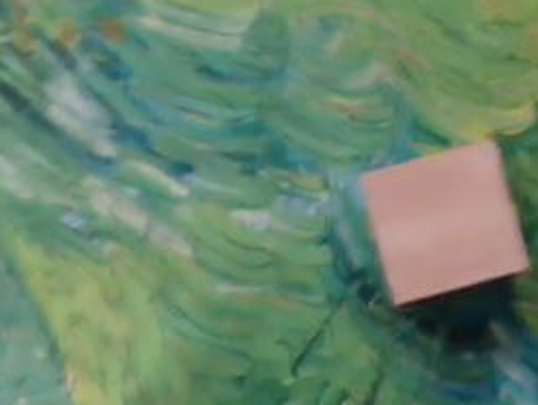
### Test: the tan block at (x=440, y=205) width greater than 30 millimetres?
yep

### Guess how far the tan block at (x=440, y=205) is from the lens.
16.3 inches

